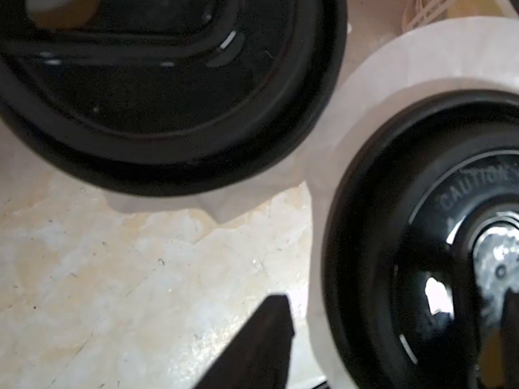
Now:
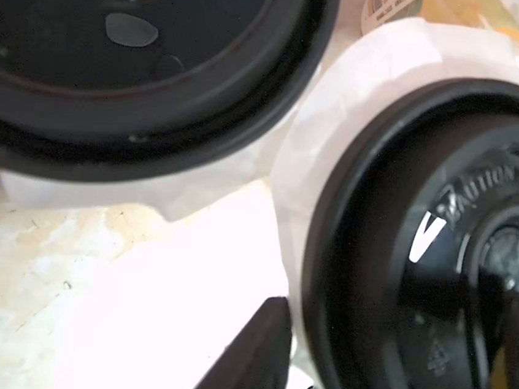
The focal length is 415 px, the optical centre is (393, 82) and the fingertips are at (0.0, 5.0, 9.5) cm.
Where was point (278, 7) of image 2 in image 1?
[289, 60]
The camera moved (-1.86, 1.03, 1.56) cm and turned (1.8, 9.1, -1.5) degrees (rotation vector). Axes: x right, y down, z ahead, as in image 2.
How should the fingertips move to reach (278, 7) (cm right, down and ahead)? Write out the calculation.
Same point in image 1: (289, 60)
Lens distortion: small
Without the rotation = (289, 60) rotated by (-1.8, -9.1, 1.5) degrees = (216, 68)
Disparity in x = 216 - 278 = -62 px
Pixels from centre = 216 - 393 = -177 px
Depth = (focal length * move right - pixels from centre * move ahead) / disparity = (415 * (-1.86) - (-177) * 1.56) / (-62) = (-771.9 - (-276.12)) / (-62) = -495.78 / (-62) = 8.0 cm
Right of the camera = (x - centre x) * depth / focal length = (278 - 393) * 8.0 / 415 = -2.2 cm
Down from the camera = (y - centre y) * depth / focal length = (7 - 82) * 8.0 / 415 = -1.4 cm
Offset = (right, down, depth) - fingertips = (-2.2, -1.4, 8.0) - (0.0, 5.0, 9.5) = (-2.2, -6.4, -1.5) cm
Between the fingers? no
